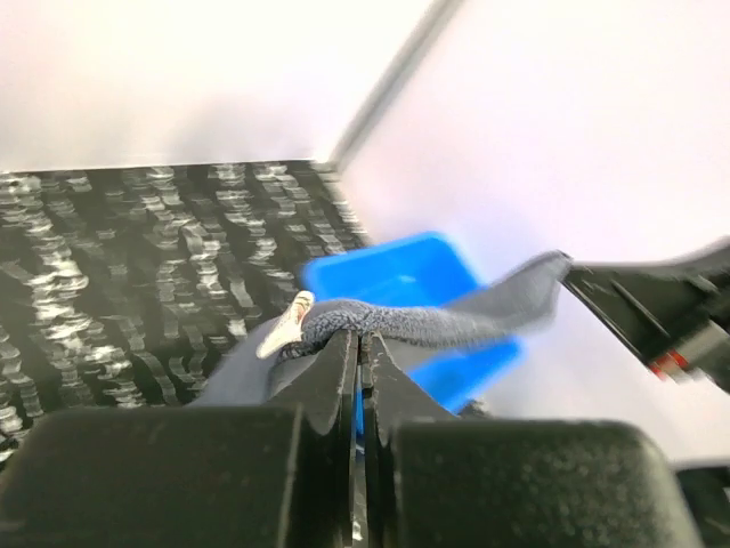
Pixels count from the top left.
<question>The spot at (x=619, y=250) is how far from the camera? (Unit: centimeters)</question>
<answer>Roughly 73.8 cm.</answer>
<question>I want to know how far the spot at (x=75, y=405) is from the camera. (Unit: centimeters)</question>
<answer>Roughly 53.2 cm.</answer>
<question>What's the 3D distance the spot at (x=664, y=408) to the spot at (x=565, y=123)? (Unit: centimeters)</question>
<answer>Roughly 50.9 cm.</answer>
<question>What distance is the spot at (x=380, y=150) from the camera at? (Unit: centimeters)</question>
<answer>Roughly 101.1 cm.</answer>
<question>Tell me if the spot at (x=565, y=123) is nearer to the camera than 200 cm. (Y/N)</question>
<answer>Y.</answer>
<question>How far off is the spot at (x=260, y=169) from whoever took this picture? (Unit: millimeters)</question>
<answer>Roughly 942 mm.</answer>
